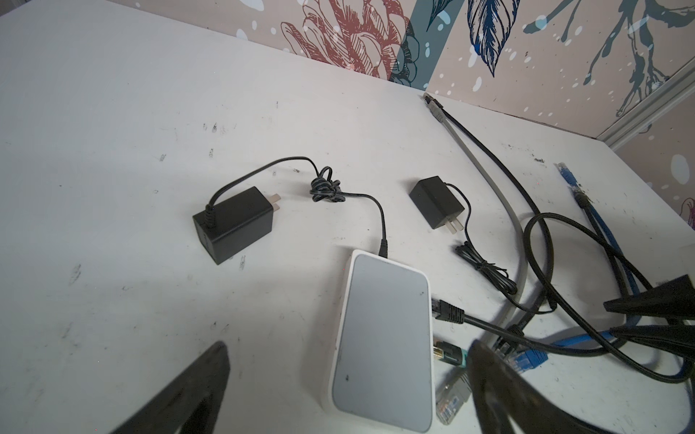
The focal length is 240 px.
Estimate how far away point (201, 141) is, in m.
0.25
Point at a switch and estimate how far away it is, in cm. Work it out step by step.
Position in the image: (388, 339)
Endpoints: (333, 330), (433, 349)
Apparent size = sqrt((433 - 333)**2 + (349 - 330)**2) = 102 px
Physical size ~ 7.3 cm
Depth = focal length * physical size / apparent size = 240 * 7.3 / 102 = 17.2 cm
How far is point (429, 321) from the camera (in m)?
0.18
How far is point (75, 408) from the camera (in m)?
0.12
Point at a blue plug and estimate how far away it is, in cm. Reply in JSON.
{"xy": [527, 357], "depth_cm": 20.6}
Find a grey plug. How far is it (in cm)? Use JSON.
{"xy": [453, 398], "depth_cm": 17.7}
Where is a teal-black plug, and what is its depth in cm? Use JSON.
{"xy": [449, 353], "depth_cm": 18.6}
